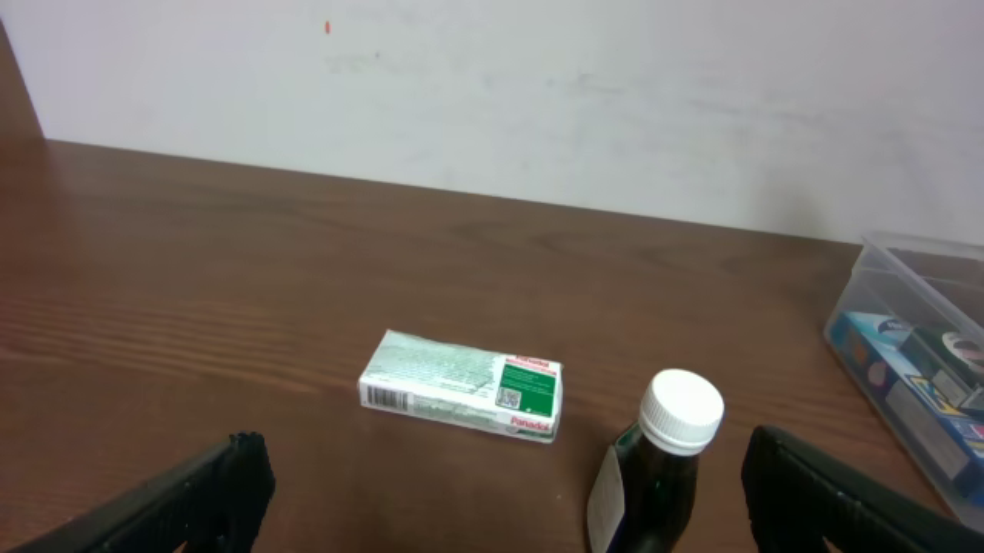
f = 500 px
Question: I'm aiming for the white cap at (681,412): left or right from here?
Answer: right

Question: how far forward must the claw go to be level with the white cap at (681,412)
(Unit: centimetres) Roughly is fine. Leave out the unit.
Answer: 8

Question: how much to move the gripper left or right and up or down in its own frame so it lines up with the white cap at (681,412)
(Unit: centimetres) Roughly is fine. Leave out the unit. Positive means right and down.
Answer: (7, 6)

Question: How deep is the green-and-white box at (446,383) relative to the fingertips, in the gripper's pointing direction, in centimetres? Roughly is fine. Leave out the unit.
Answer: 17

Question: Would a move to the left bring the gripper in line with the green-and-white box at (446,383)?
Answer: Yes

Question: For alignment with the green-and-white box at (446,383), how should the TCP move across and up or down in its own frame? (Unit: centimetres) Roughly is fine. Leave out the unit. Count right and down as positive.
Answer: (-3, 12)

